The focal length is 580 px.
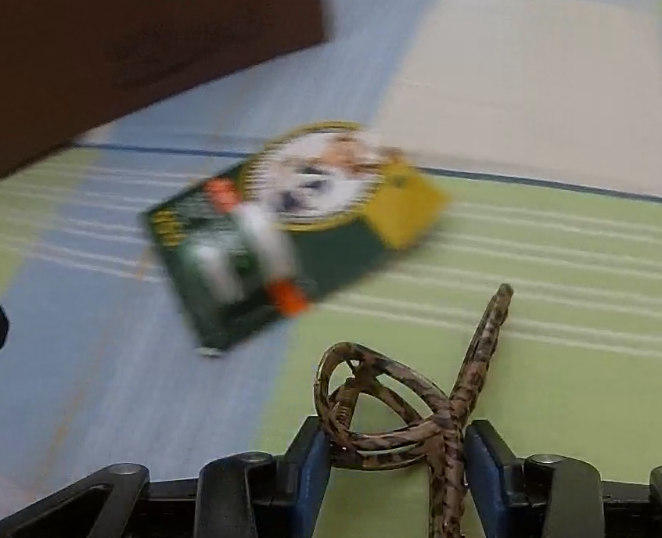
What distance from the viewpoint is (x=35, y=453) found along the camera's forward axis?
19.3cm

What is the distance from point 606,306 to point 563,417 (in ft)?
0.16

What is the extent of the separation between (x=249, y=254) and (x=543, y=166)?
13.2 centimetres

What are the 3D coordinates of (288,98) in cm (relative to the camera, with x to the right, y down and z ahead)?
(-2.3, -8.7, 29.1)

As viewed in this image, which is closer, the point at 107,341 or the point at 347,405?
the point at 347,405

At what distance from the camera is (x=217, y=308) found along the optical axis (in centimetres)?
20.7

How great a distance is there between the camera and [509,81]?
0.28 meters

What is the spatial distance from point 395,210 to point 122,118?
0.18 meters

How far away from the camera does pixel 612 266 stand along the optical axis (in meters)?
0.21

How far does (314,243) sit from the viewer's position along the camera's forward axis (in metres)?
0.23

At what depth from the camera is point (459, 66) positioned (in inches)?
11.37

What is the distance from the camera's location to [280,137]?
273 millimetres

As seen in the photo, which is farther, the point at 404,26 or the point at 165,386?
the point at 404,26

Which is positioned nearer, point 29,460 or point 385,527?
point 385,527

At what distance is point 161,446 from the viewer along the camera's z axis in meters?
0.19

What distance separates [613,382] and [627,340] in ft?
0.06

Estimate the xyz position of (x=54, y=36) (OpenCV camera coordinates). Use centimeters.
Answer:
(-14.0, -11.6, 25.2)

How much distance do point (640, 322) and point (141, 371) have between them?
185 mm

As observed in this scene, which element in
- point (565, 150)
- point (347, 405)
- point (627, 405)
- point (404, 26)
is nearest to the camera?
point (347, 405)

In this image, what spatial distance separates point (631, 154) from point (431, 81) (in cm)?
10.6

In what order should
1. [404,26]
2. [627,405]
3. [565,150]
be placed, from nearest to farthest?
[627,405] → [565,150] → [404,26]

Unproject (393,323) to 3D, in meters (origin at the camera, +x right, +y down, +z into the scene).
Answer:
(0.022, 0.019, 0.206)

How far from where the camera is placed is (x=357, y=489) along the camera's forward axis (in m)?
0.17
